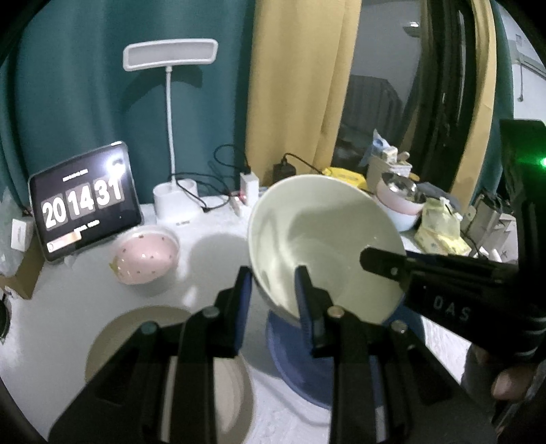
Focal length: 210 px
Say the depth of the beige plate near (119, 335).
0.168 m

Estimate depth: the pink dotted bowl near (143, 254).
0.295 m

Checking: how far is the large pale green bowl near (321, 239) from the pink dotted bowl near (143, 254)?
0.279 m

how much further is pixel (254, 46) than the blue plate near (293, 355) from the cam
0.102 m

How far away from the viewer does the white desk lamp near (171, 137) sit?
0.326 m

